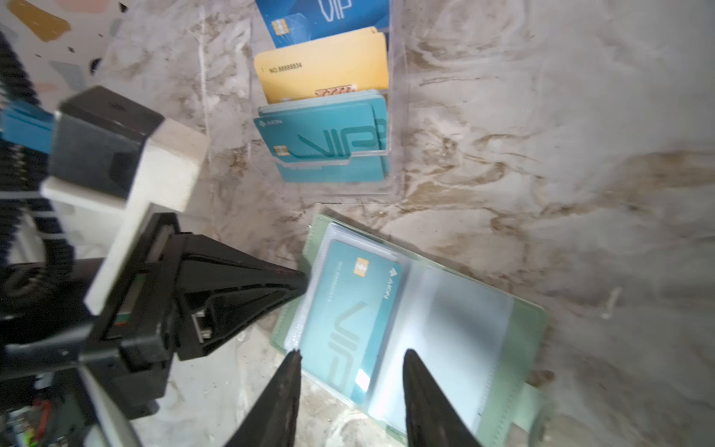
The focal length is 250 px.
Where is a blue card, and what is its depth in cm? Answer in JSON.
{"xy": [299, 21], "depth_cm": 16.9}
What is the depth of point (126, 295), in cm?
12.4
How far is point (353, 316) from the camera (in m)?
0.169
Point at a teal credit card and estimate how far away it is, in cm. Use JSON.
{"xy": [358, 281], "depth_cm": 17.1}
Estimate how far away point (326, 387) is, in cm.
16.8
